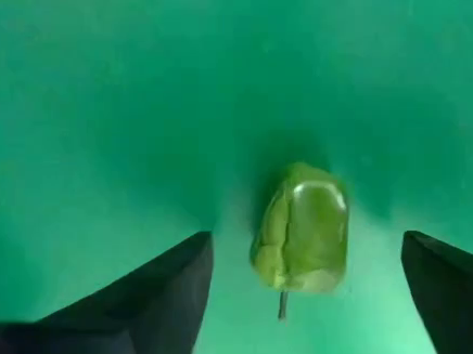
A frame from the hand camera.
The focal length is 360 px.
the small green pepper depth (from camera) - 98 millimeters
the small green pepper physical width - 27 millimeters
